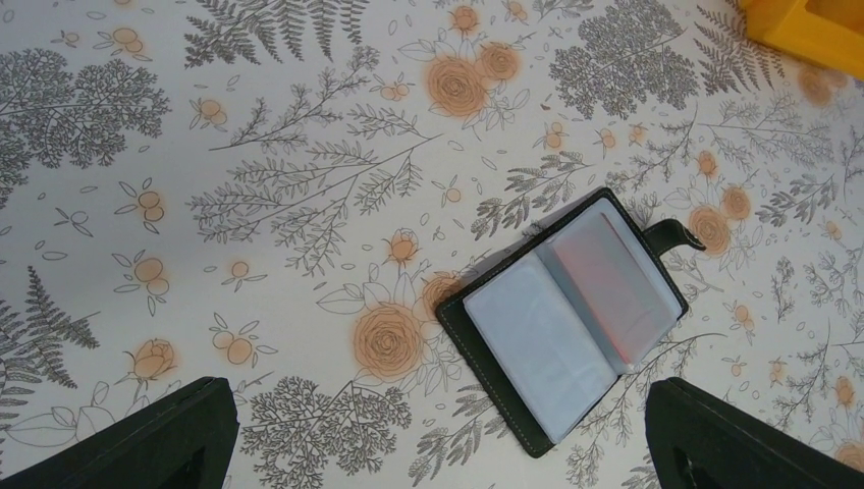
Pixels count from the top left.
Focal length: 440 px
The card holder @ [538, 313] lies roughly 0.180 metres from the fingertips.
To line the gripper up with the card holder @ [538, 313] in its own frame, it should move 0.059 metres right and 0.078 metres down.
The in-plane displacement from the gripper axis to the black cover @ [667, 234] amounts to 0.158 metres right and 0.052 metres down.
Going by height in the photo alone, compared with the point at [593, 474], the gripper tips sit higher.
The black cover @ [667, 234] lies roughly 0.268 metres from the fingertips.
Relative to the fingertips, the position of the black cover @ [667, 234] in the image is higher.
